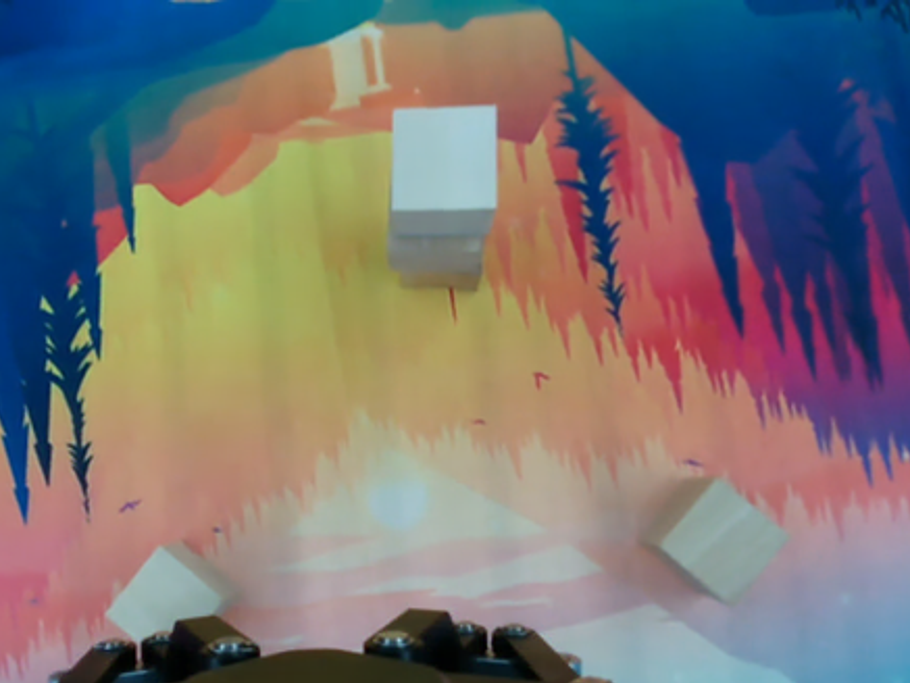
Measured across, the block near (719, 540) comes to 3.8 cm.
